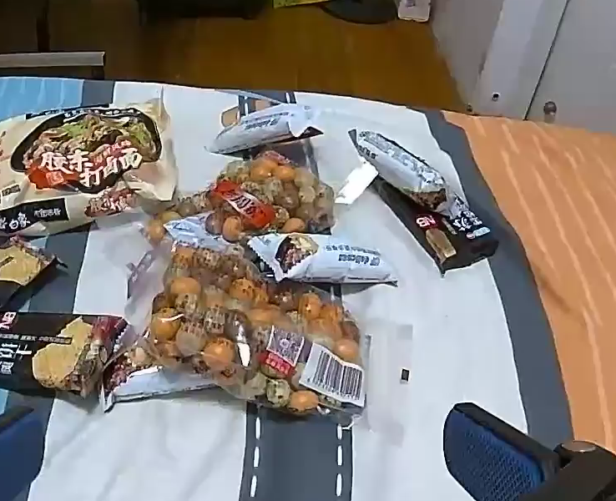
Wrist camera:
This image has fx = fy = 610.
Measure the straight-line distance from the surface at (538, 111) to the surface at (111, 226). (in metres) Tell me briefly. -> Close to 1.24 m.
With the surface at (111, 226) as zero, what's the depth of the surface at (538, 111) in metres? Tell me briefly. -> 0.96 m behind.
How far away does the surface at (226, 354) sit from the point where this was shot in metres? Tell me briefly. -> Estimated at 0.34 m.
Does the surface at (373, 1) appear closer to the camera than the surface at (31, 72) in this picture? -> no
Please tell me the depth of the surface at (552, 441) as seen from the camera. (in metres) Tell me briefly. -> Estimated at 0.37 m.
